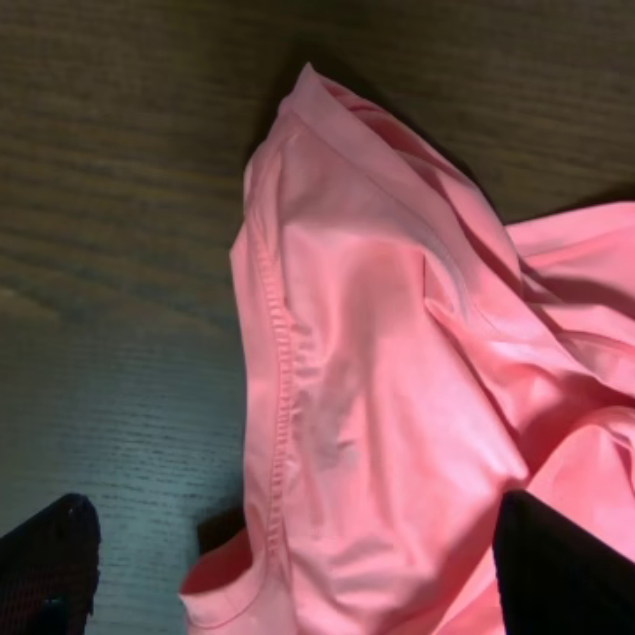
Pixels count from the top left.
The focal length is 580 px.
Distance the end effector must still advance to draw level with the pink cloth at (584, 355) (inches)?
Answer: 5.6 in
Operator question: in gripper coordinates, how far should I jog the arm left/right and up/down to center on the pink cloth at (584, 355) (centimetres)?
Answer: 12.9 cm to the right; 5.0 cm down
